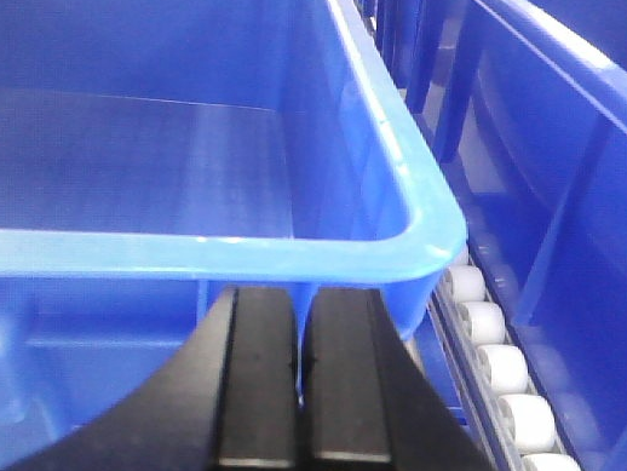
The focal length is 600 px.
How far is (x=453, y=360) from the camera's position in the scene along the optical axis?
1.268 feet

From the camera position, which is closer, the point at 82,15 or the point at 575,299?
the point at 575,299

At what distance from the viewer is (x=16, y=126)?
462 mm

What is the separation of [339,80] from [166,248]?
0.168 metres

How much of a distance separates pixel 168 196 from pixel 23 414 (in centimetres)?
26.0

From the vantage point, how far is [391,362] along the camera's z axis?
0.097 m

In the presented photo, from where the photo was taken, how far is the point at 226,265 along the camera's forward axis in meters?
0.137

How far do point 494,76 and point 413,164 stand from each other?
22.5cm

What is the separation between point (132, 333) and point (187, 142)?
342 millimetres

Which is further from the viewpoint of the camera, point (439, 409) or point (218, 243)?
point (218, 243)

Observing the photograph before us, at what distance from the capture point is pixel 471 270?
0.428 metres

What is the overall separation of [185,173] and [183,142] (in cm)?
4.6

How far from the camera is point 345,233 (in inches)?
9.88

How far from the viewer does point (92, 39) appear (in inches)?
19.05

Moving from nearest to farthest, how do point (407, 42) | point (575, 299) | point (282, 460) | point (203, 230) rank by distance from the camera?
point (282, 460) < point (575, 299) < point (203, 230) < point (407, 42)

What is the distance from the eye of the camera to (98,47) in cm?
48.9

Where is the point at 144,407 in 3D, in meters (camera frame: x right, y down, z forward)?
(-0.022, 0.023, 0.080)

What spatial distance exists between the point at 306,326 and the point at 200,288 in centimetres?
4.2

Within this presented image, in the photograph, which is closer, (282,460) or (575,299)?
(282,460)

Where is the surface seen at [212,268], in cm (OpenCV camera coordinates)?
(-2.3, 0.7, 13.6)

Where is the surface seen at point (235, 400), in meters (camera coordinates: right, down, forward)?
(-0.011, 0.024, 0.088)

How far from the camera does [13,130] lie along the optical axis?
17.99 inches

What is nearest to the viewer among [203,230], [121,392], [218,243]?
[218,243]
